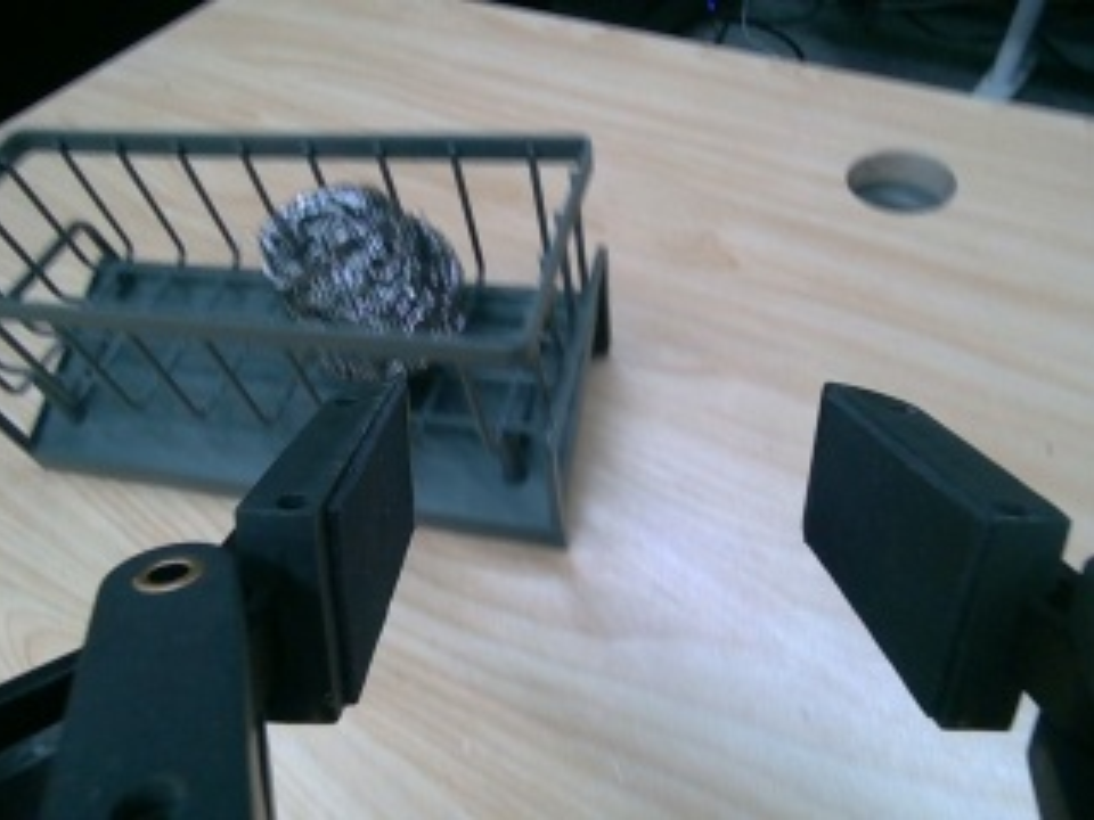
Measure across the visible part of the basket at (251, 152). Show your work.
Physical size ≈ 13.0 cm
Edge pixels: (225, 489), (229, 134)
Apparent size = √((229 − 225)² + (489 − 134)²) = 355 px
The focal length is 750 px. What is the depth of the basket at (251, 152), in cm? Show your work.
Depth = focal length × physical size / apparent size = 750 × 13.0 / 355 = 27.5 cm
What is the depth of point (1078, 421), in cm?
26.7
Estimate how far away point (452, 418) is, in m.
0.27
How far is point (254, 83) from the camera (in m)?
0.50
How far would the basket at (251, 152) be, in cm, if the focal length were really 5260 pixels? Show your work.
Depth = focal length × physical size / apparent size = 5260 × 13.0 / 355 = 192.6 cm
